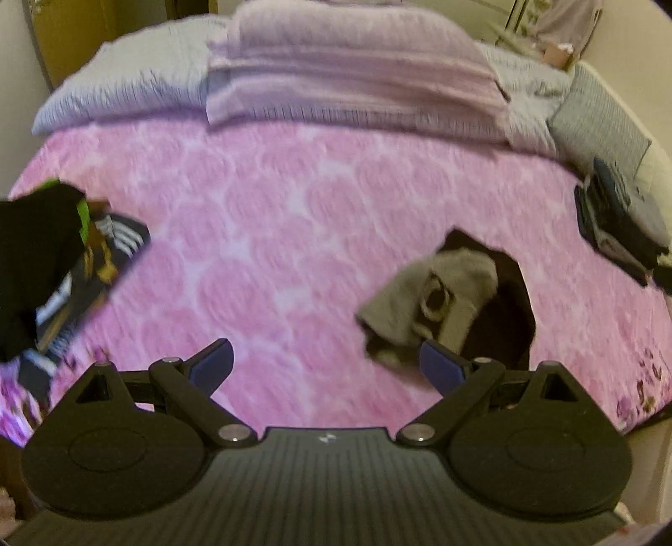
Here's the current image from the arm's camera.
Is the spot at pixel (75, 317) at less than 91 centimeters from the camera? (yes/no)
yes
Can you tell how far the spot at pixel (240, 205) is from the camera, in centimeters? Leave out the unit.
56.9
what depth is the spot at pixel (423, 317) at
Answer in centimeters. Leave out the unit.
36.7
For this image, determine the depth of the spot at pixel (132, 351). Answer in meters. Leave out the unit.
0.398
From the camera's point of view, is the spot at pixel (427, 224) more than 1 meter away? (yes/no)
no
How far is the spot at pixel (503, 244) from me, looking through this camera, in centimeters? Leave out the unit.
59.8
